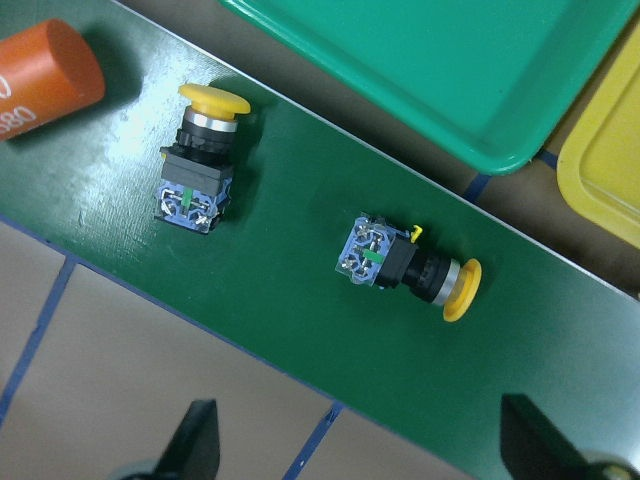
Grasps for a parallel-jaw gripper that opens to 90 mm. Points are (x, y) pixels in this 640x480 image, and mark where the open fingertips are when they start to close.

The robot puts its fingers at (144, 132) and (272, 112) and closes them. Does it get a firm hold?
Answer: Yes

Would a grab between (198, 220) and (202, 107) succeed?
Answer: No

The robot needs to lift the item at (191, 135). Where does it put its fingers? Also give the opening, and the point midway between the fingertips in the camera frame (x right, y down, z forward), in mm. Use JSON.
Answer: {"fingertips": [[149, 144], [251, 177]], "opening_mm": 63, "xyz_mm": [-71, -46, 271]}

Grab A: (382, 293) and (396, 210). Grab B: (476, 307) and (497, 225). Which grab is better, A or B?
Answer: A

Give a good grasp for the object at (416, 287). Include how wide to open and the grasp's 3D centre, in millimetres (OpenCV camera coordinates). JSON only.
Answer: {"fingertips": [[389, 303], [430, 214]], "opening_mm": 58, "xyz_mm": [52, 12, 276]}

